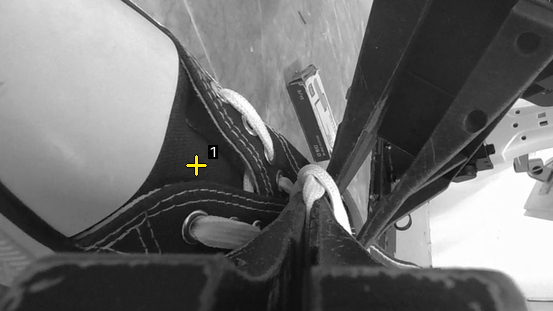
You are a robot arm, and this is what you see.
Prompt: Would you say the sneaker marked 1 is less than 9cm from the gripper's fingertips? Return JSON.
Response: {"result": true}

